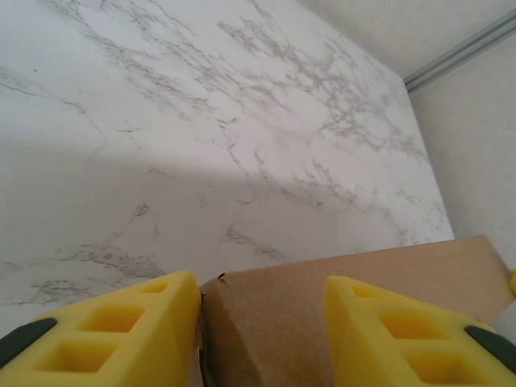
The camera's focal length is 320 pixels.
Question: What is the separation between the fingertips and the cardboard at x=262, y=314?
Answer: About 0.9 cm.

